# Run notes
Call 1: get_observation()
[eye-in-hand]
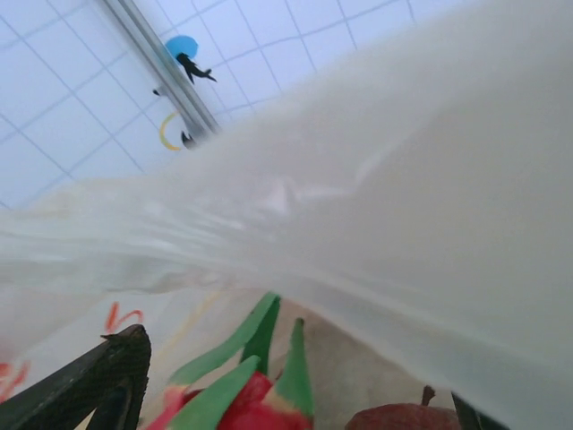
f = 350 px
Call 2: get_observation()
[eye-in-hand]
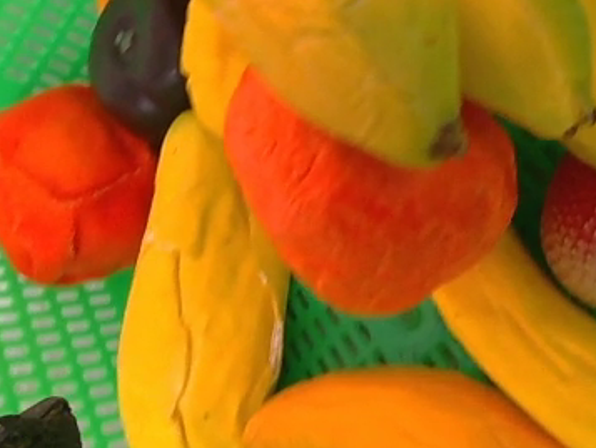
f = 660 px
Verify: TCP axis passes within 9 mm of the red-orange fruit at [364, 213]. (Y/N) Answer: N
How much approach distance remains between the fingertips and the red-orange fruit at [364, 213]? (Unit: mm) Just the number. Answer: 29
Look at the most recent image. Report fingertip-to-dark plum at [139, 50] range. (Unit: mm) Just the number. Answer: 156
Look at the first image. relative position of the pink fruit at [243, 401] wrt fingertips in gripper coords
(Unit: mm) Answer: left 23 / down 71 / forward 33
